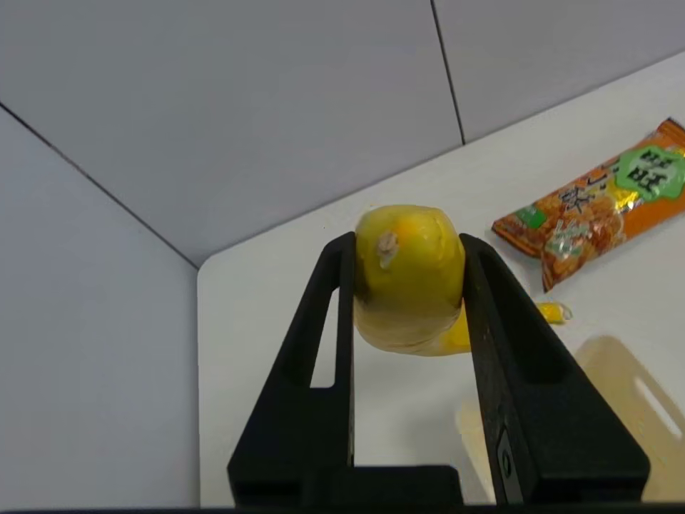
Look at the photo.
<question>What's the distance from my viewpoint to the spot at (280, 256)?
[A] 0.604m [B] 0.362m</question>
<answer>A</answer>
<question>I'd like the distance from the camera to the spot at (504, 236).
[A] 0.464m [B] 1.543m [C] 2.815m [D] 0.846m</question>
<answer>A</answer>
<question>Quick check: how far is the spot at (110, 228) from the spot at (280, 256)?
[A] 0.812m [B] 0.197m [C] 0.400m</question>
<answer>B</answer>
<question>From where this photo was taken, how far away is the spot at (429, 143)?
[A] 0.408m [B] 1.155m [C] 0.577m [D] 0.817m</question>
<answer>C</answer>
